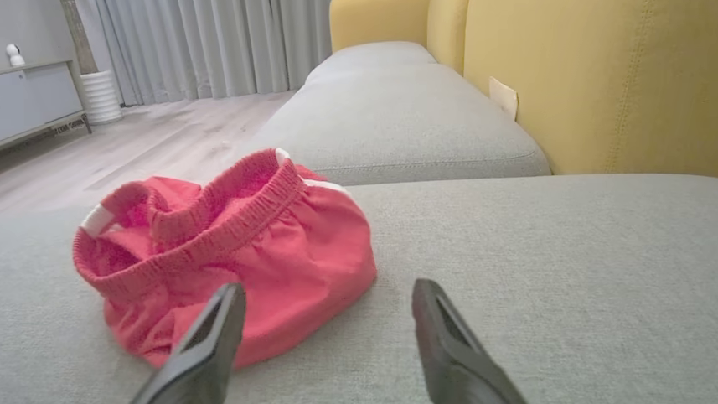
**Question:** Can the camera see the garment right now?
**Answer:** yes

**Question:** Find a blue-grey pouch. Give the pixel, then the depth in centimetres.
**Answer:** This photo doesn't show any blue-grey pouch.

